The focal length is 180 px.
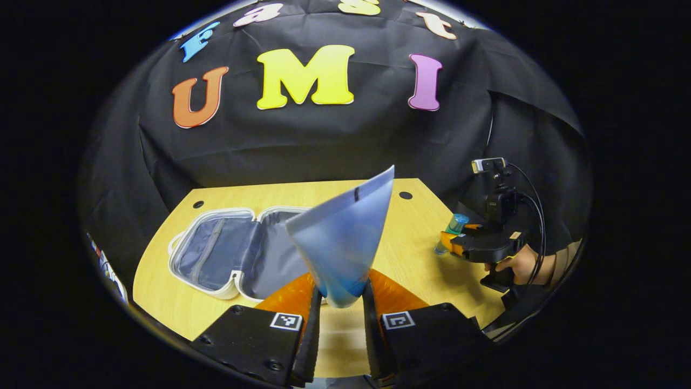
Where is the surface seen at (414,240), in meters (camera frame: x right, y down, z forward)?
(0.192, 0.138, 0.432)

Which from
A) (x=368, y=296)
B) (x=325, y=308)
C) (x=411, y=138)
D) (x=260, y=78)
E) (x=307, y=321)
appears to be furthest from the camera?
(x=411, y=138)

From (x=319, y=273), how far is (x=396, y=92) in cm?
69.2

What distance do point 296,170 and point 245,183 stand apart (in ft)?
0.790

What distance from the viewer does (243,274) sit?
0.247 meters

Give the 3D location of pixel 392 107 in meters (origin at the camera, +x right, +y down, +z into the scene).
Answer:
(0.180, -0.385, 0.552)

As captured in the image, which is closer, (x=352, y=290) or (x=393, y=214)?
(x=352, y=290)

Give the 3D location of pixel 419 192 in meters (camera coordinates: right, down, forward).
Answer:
(0.303, -0.021, 0.651)

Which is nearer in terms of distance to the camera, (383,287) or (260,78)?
(383,287)

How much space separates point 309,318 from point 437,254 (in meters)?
0.424

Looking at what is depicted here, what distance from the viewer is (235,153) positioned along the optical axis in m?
0.565

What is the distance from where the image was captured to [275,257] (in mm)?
342

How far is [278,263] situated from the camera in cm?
33.1

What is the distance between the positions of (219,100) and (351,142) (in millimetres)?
578

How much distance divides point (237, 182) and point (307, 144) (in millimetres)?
366

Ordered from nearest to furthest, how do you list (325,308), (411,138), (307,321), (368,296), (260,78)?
(307,321) < (368,296) < (325,308) < (260,78) < (411,138)

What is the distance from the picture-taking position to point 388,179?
75mm

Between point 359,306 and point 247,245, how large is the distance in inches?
10.61

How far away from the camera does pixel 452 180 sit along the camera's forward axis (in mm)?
765

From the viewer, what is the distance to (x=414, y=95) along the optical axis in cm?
52.6

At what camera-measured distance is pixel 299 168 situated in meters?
0.654

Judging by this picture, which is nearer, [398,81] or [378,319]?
[378,319]

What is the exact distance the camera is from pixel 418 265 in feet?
1.182
